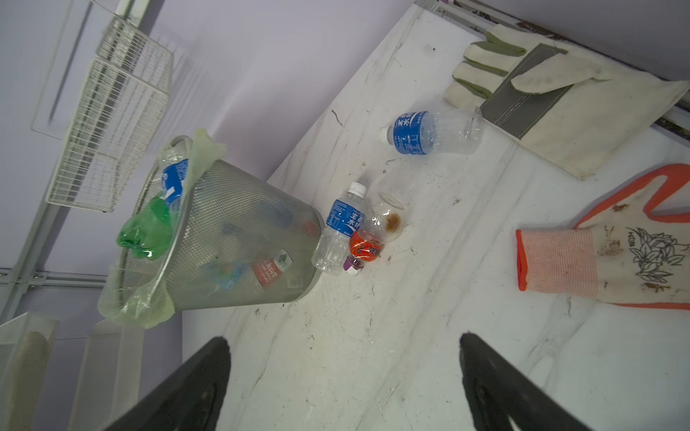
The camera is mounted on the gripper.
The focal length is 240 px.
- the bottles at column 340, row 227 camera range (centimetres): 42.6
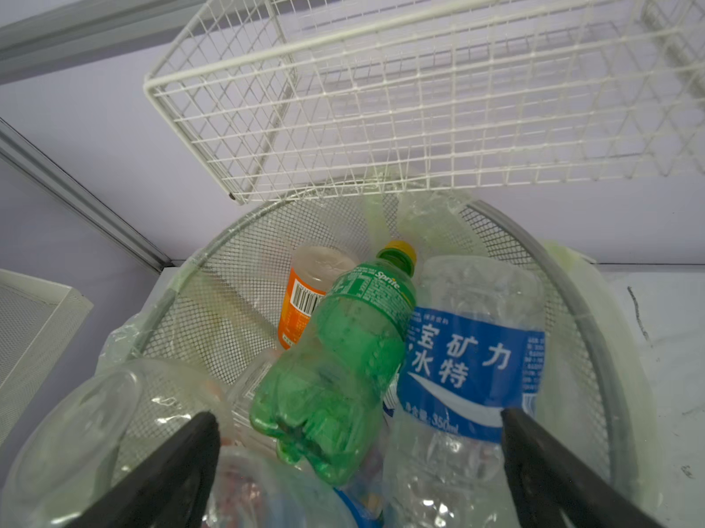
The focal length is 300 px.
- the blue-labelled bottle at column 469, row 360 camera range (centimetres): 13.6
